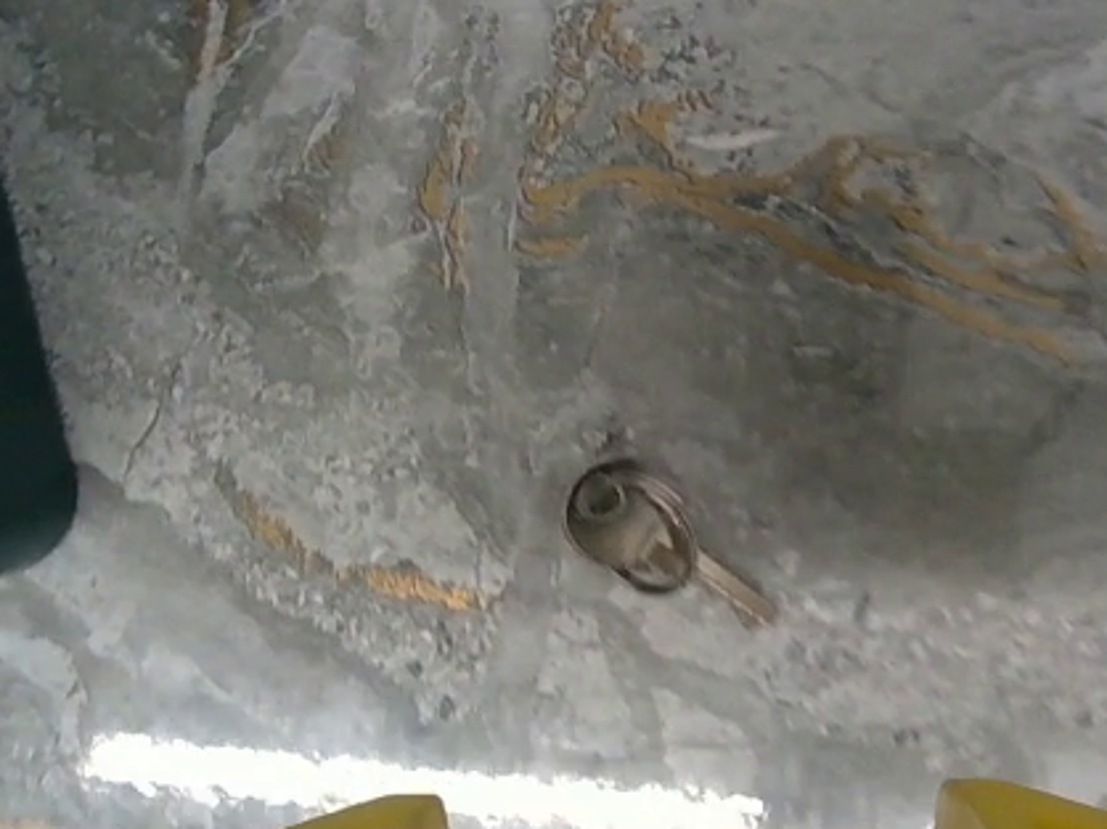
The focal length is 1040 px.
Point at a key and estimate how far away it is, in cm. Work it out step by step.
Location: (628, 523)
Edge pixels: (575, 485), (775, 615)
Size in pixels = √((775 − 575)² + (615 − 485)²) = 239 px
Actual size ≈ 3.0 cm
Depth = focal length × actual size / size in pixels = 1040 × 3.0 / 239 = 13.1 cm
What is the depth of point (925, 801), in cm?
13.2
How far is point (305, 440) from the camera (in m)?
0.131
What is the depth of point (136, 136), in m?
0.126
